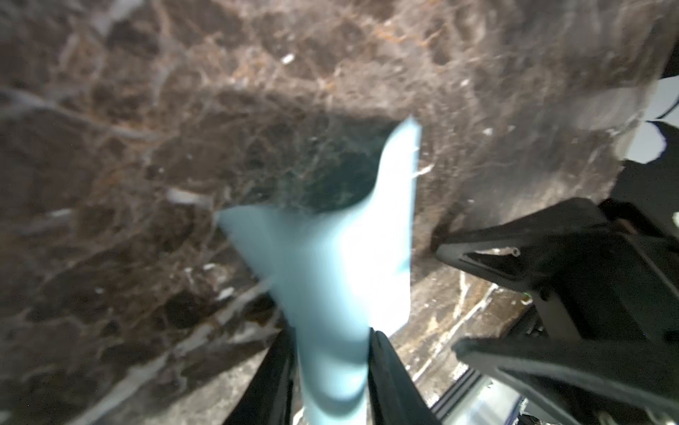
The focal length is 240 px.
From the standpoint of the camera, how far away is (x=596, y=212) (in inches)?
4.30

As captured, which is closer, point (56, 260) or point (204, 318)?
point (56, 260)

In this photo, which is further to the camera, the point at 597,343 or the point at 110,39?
the point at 597,343

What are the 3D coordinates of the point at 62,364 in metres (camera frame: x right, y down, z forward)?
(-0.069, 0.038, 0.060)

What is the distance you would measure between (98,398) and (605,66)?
0.39 m

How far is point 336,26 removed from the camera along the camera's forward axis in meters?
0.07

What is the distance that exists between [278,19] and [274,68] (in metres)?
0.01

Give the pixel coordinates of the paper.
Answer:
[330,264]

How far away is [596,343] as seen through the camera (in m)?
0.08

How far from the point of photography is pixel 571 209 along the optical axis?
0.11 meters

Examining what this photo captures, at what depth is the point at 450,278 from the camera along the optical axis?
17.2cm

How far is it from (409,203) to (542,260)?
78mm

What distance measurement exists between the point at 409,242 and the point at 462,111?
0.07m

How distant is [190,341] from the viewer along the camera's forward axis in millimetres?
77

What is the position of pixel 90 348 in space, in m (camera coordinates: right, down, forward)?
(-0.064, 0.035, 0.063)

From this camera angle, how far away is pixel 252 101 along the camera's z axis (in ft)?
0.21

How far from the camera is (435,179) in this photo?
0.407 ft
